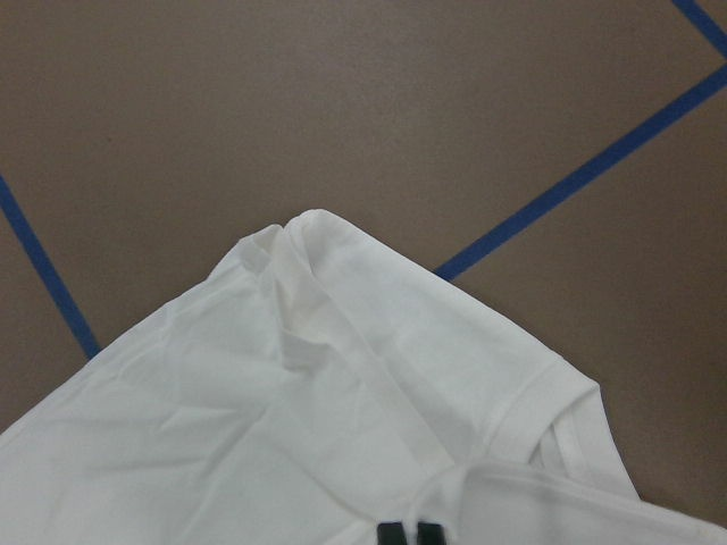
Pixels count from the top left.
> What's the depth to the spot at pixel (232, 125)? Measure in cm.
Somewhere near 31.4 cm.
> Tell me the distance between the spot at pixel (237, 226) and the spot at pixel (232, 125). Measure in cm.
Roughly 6.3 cm.
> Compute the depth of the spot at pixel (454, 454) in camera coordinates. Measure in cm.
It's 27.1 cm away.
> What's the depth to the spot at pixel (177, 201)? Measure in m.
0.310 m from the camera.
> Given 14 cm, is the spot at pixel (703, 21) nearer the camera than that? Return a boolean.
False
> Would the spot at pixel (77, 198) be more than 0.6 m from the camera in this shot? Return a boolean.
False
